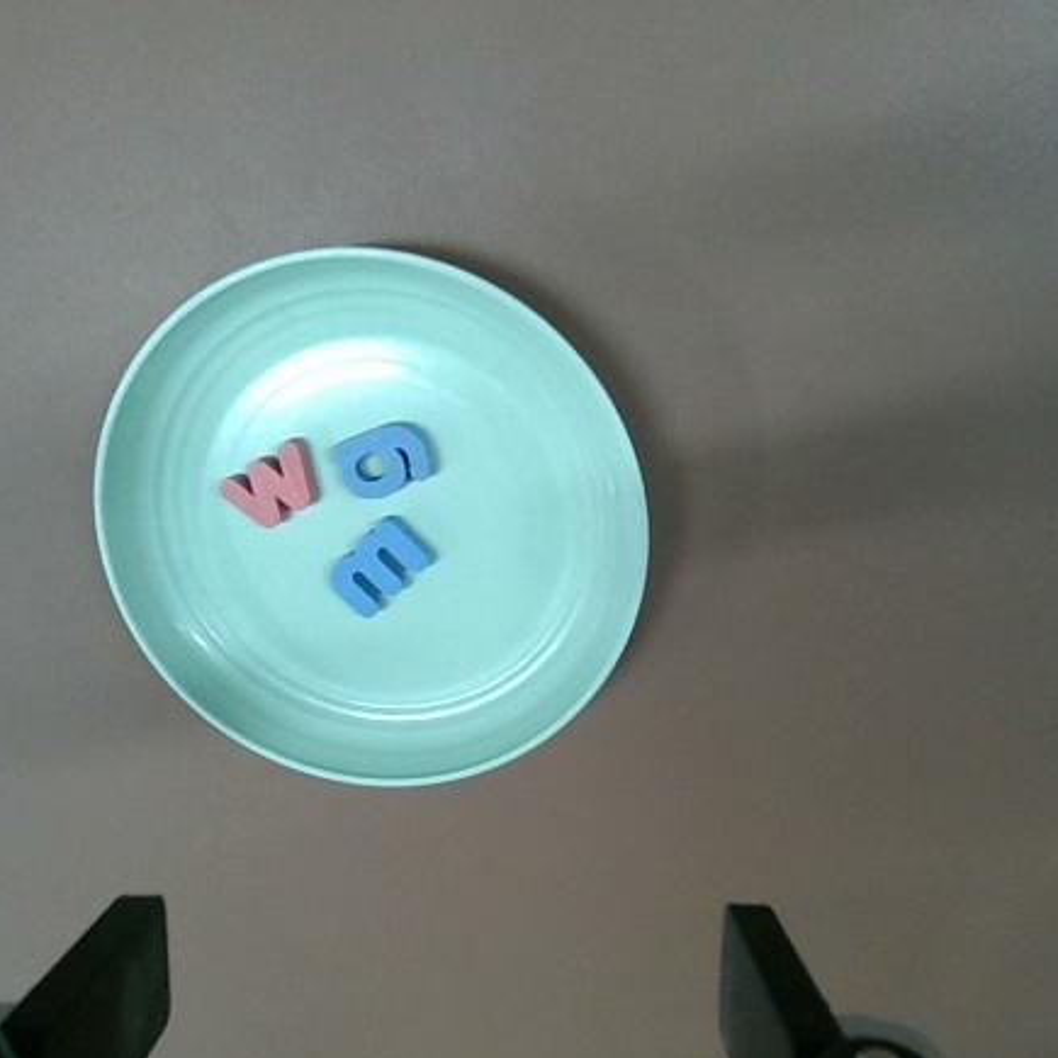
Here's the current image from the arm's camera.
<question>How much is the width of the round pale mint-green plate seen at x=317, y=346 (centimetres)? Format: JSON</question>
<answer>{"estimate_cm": 19.7}</answer>
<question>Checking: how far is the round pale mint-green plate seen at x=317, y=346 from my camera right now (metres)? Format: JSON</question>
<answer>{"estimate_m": 0.328}</answer>
